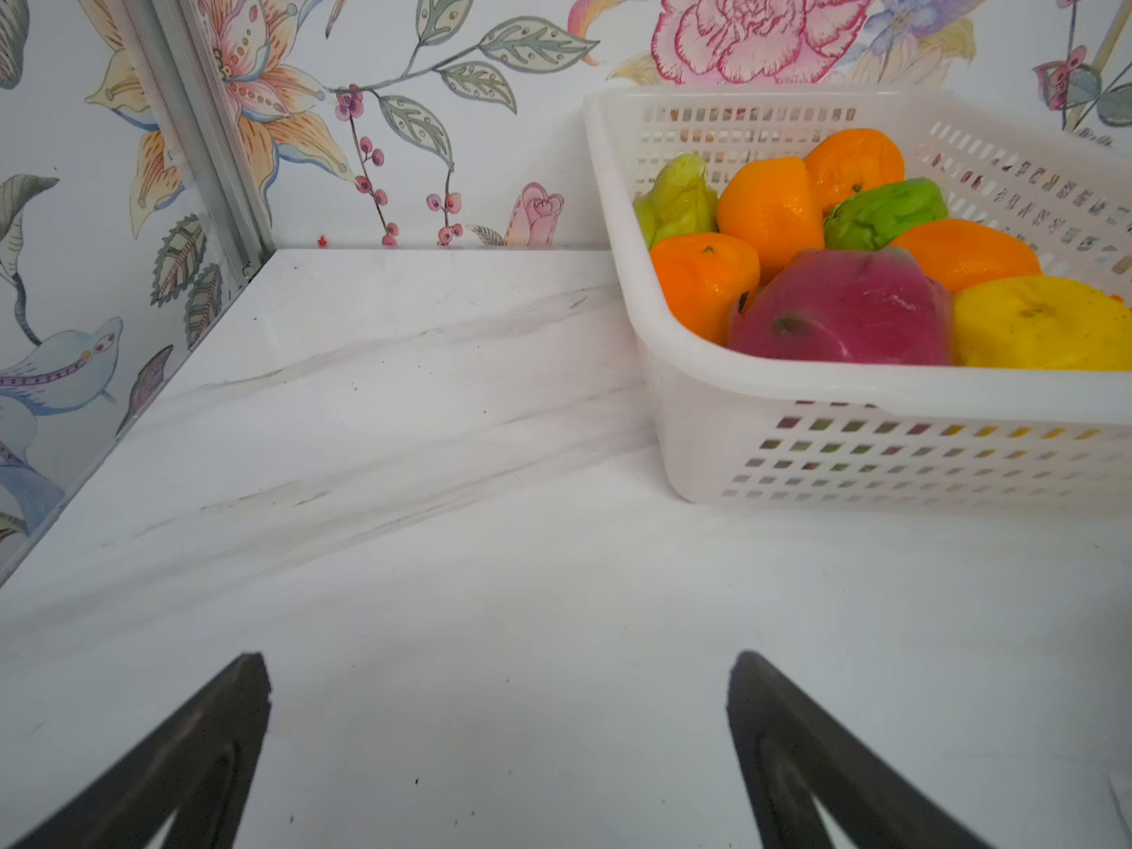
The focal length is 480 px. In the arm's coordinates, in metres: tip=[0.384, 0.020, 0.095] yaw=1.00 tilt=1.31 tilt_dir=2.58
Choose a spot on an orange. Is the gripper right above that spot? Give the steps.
Orange: at (966, 255)
Going straight down, the gripper lands at: (505, 801)
Offset right in the image: about 0.241 m
Offset up in the image: about 0.191 m
Image right, in the arm's axes = (cos(yaw), sin(yaw)) = (cos(1.00), sin(1.00)) = (0.540, 0.841)
Image up, in the arm's axes = (-sin(yaw), cos(yaw)) = (-0.841, 0.540)
Move = offset right * image right + offset up * image up = 0.241 * (0.540, 0.841) + 0.191 * (-0.841, 0.540) = (-0.030, 0.306) m
Goal = tip + move = (0.384, 0.020) + (-0.030, 0.306) = (0.354, 0.326) m
Distance to move = sqrt((-0.030)^2 + 0.306^2) = 0.307 m
Lined up (within 0.02 m)? 0.307 >= 0.02, so no
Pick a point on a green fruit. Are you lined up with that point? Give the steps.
Green fruit: at (895, 207)
Going straight down, the gripper lands at: (505, 801)
Offset right in the image: about 0.249 m
Offset up in the image: about 0.257 m
Image right, in the arm's axes = (cos(yaw), sin(yaw)) = (cos(1.00), sin(1.00)) = (0.540, 0.841)
Image up, in the arm's axes = (-sin(yaw), cos(yaw)) = (-0.841, 0.540)
Move = offset right * image right + offset up * image up = 0.249 * (0.540, 0.841) + 0.257 * (-0.841, 0.540) = (-0.082, 0.348) m
Goal = tip + move = (0.384, 0.020) + (-0.082, 0.348) = (0.302, 0.368) m
Distance to move = sqrt((-0.082)^2 + 0.348^2) = 0.358 m
Lined up (within 0.02 m)? 0.358 >= 0.02, so no
